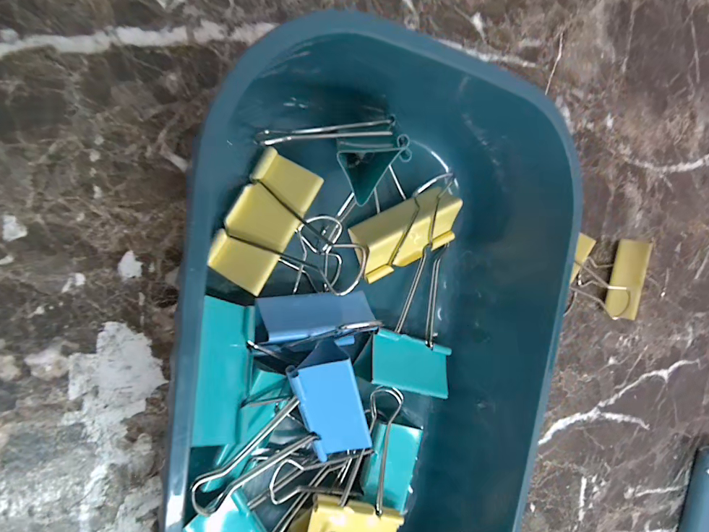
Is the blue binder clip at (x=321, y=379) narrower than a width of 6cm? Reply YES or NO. YES
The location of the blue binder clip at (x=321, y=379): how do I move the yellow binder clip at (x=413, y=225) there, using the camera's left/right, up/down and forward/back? Left 4.0cm, down 6.3cm, back 1.3cm
